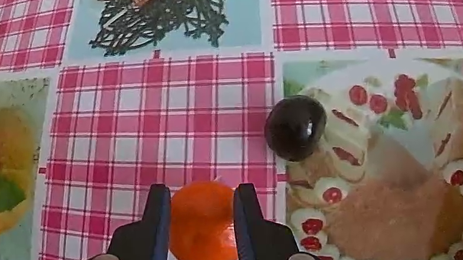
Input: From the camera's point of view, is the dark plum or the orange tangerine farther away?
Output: The dark plum.
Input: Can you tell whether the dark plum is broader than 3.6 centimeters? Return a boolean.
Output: False
